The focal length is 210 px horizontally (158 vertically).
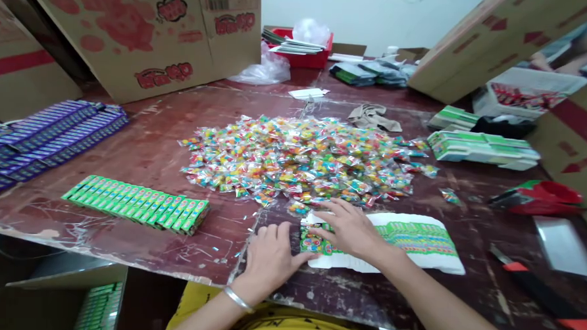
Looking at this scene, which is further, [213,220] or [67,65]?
[67,65]

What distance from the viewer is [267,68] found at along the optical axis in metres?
1.078

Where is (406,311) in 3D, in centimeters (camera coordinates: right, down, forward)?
(18.4, 32.1, 33.9)

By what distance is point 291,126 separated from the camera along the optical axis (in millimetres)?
543

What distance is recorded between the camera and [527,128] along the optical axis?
80.4cm

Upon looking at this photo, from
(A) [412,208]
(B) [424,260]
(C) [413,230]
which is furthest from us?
(A) [412,208]

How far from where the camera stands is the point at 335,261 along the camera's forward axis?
0.380 metres

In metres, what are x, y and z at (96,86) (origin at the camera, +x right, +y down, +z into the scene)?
(-0.904, -0.478, 0.890)

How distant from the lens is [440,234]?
45.8 centimetres

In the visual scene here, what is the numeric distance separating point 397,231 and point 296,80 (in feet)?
3.409

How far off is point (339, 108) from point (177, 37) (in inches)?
27.48

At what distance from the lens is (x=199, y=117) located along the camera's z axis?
744 mm

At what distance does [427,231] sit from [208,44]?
1.123 metres

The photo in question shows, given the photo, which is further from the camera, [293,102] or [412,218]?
[293,102]

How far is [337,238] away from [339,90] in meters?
0.933

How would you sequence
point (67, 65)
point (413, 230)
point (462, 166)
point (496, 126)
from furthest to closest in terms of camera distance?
point (67, 65) → point (496, 126) → point (462, 166) → point (413, 230)

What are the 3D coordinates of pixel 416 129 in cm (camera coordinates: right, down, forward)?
(43.9, -16.6, 81.1)

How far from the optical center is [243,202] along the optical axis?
471 millimetres

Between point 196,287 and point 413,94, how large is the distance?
131.1 centimetres

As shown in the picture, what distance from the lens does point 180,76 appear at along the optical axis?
85.8cm

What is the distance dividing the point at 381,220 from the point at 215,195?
38.2 centimetres

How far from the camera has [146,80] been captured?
2.559 ft
